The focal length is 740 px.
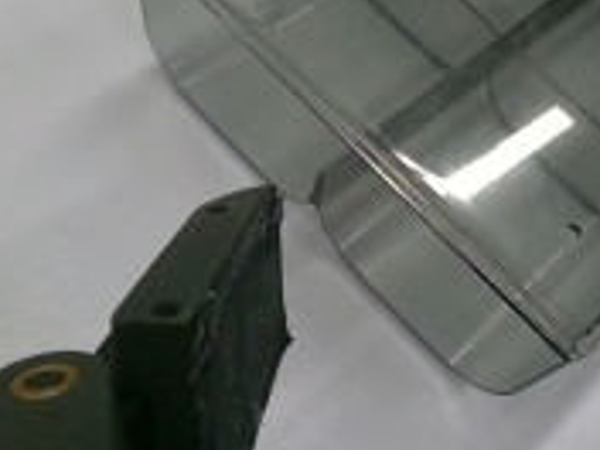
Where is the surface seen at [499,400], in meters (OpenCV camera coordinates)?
(0.046, 0.040, 0.164)

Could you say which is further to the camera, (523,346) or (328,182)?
(328,182)

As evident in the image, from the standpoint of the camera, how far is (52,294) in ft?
0.548

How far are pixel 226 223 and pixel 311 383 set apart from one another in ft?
0.255

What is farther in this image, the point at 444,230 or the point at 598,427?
the point at 598,427

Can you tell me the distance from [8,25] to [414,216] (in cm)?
12.1

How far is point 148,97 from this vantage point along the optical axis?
190 mm

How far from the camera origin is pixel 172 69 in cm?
18.5

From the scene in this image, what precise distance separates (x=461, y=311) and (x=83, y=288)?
0.082 m

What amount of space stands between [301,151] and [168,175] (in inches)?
1.64

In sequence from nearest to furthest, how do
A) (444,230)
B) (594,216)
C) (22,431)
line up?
(22,431), (444,230), (594,216)

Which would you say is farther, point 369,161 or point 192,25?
point 192,25

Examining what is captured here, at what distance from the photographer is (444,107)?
18.5cm

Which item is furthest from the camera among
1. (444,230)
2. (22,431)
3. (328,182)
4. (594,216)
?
(594,216)

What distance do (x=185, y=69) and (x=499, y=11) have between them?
0.315 ft

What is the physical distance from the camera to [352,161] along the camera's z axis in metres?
0.138

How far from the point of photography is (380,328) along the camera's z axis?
0.552 feet

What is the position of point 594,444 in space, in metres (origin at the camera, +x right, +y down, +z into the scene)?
(0.068, 0.051, 0.162)

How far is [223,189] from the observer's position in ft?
0.592

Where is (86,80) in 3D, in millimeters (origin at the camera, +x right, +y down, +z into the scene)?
(-51, -35, 191)

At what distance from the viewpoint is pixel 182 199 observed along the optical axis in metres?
0.179

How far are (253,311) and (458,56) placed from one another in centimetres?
13.4

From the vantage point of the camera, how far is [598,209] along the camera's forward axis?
0.603ft
